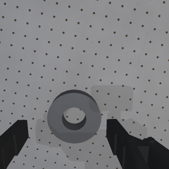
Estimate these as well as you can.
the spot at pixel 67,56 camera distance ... 17.4 centimeters
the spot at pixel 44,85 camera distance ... 18.0 centimeters
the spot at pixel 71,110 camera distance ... 18.9 centimeters
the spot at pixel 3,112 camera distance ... 18.4 centimeters
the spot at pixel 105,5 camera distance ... 16.6 centimeters
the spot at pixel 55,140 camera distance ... 19.6 centimeters
